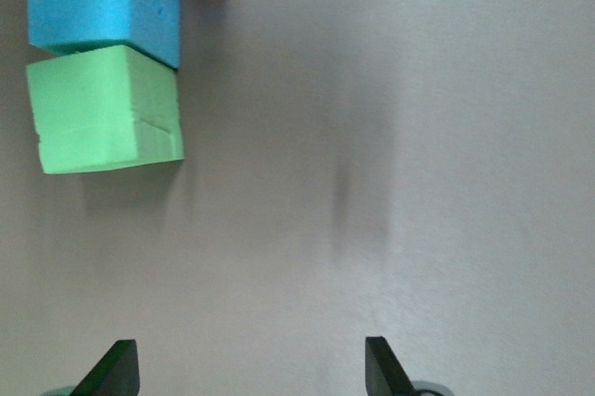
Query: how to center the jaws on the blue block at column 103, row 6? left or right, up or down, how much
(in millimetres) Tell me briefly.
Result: Correction is 78 millimeters left and 155 millimeters up.
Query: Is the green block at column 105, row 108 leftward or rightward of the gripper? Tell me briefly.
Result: The green block at column 105, row 108? left.
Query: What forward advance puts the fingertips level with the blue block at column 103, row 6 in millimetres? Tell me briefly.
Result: Approximately 50 millimeters.
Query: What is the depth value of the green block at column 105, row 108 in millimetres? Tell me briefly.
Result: 198 millimeters from the camera.
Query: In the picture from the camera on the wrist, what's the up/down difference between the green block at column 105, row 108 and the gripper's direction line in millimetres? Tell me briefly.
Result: 103 millimeters up in the wrist view.
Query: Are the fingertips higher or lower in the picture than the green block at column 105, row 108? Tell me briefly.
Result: In the picture, the fingertips appear lower than the green block at column 105, row 108.
